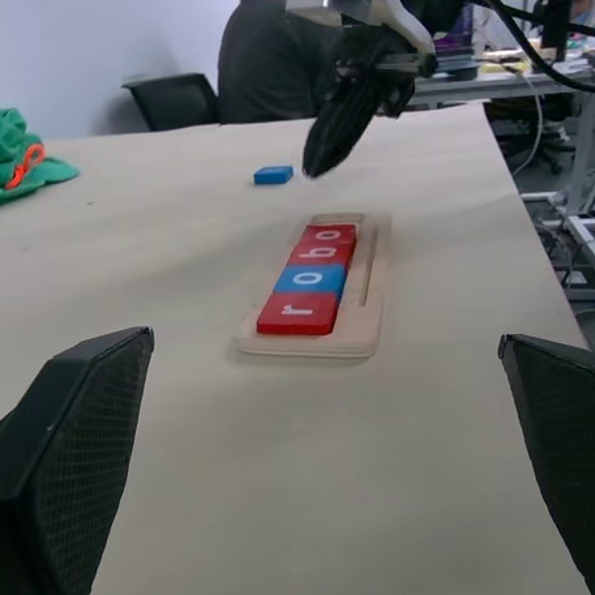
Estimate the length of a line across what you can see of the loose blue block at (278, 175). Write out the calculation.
Physical size ≈ 3.5 cm
Edge pixels: (253, 175), (292, 175)
Size in pixels = 292 - 253 = 39 px
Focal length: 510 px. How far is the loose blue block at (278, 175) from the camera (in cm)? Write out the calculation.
Distance from the camera = focal length · physical size / size in pixels = 510 · 3.5 / 39 = 45.8 cm
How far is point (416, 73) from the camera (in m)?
0.298
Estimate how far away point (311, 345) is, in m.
0.208
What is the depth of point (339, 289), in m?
0.240
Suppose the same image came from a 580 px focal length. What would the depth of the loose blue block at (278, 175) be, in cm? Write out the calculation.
Distance from the camera = focal length · physical size / size in pixels = 580 · 3.5 / 39 = 52.1 cm
